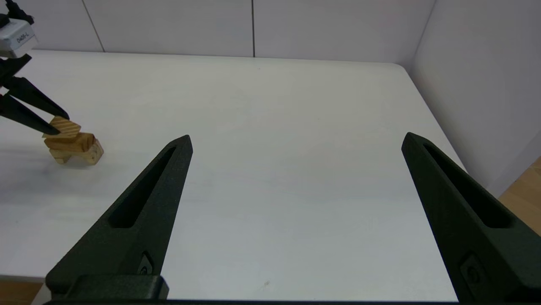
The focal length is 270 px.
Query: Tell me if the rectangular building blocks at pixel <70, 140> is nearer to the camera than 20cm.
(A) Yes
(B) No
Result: (B)
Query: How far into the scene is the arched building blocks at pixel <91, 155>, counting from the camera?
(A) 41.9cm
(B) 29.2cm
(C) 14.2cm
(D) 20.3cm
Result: (A)
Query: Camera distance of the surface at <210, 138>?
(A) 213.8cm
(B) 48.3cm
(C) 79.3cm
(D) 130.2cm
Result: (B)
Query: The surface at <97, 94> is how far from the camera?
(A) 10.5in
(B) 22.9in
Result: (B)
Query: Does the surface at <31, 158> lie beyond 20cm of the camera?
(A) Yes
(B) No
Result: (A)
